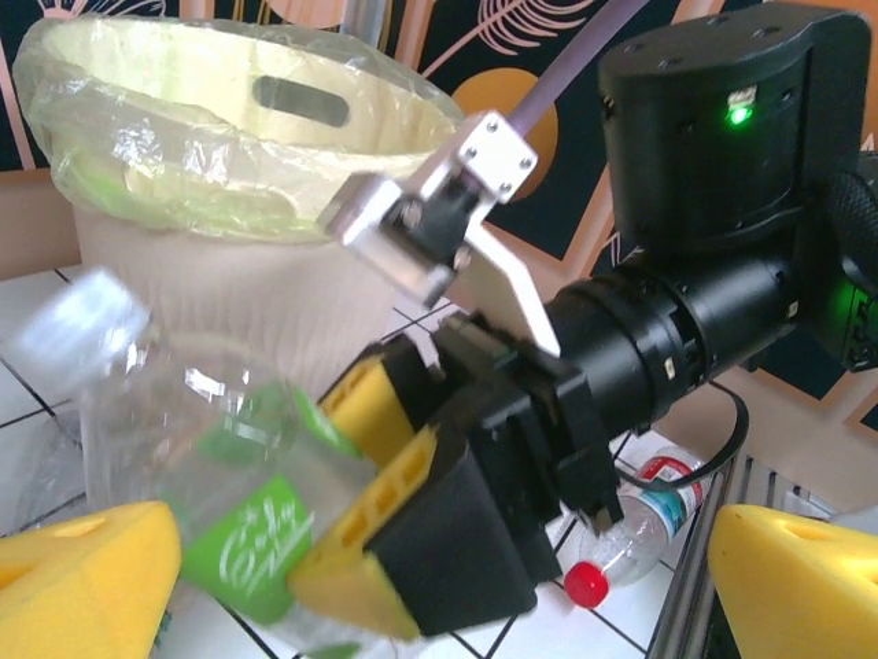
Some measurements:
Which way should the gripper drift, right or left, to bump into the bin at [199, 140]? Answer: left
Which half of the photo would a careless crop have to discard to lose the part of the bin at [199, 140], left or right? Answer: left
